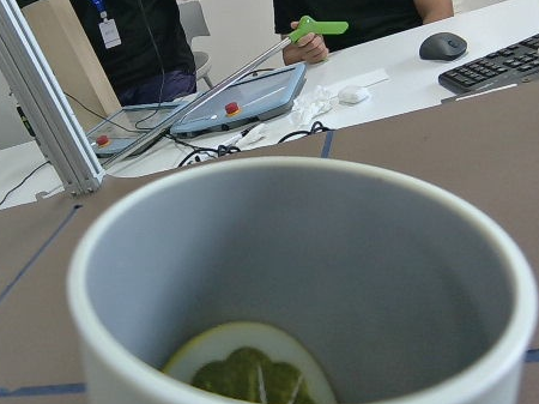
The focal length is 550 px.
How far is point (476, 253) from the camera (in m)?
0.117
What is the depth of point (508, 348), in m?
0.101
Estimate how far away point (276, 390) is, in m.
0.133
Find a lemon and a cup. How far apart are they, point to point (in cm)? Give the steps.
Lemon: pixel (243, 361), depth ≈ 13.8 cm
Cup: pixel (397, 283), depth ≈ 13.3 cm
Difference in the image plane ≈ 4.2 cm
Depth difference = 13.8 - 13.3 = 0.5 cm
Total distance = √(difference in the image plane² + depth difference²) = √(4.2² + 0.5²) = 4.2 cm
